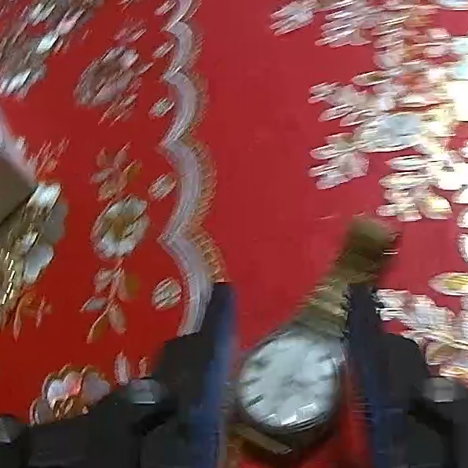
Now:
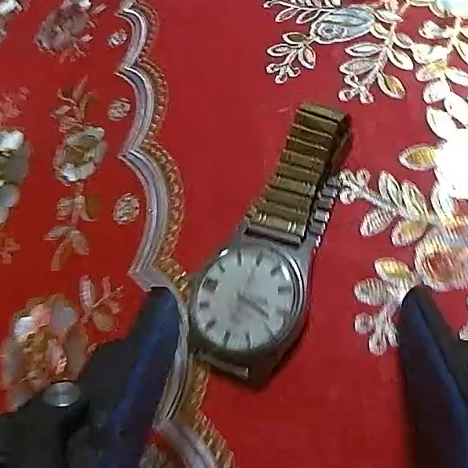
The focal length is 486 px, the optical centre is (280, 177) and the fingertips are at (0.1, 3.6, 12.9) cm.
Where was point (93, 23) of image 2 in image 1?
[136, 84]
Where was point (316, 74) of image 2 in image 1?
[360, 185]
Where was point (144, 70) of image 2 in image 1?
[189, 148]
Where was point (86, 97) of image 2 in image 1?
[128, 166]
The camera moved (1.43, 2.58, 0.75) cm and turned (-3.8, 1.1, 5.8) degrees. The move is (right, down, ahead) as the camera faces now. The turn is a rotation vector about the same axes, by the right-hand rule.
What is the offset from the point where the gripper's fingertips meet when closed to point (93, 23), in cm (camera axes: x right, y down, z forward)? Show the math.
Match in image 1: (136, 84)
Lens distortion: too large to triangulate
Depth: about 25.0 cm
Right of the camera: about -10.6 cm
Down from the camera: about -8.7 cm
From the fingertips = (right, down, depth) - fingertips = (-10.6, -8.7, 25.0) - (0.1, 3.6, 12.9) = (-10.7, -12.3, 12.1) cm
Between the fingers? no
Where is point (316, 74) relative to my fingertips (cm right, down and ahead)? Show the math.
Match in image 1: (360, 185)
Lens distortion: small
Without the rotation = (360, 185) rotated by (3.8, -1.1, -5.8) degrees = (349, 145)
Parallax in y = 145 - 74 = 71 px
Pixels from centre = 145 - 177 = -32 px
Depth = (focal length * move down - pixels from centre * move ahead) / parallax = (486 * 2.58 - (-32) * 0.75) / 71 = (1253.88 - (-24)) / 71 = 1277.88 / 71 = 18.0 cm
Right of the camera = (x - centre x) * depth / focal length = (316 - 280) * 18.0 / 486 = 1.3 cm
Down from the camera = (y - centre y) * depth / focal length = (74 - 177) * 18.0 / 486 = -3.8 cm
From the fingertips = (right, down, depth) - fingertips = (1.3, -3.8, 18.0) - (0.1, 3.6, 12.9) = (1.2, -7.4, 5.1) cm
Between the fingers? no
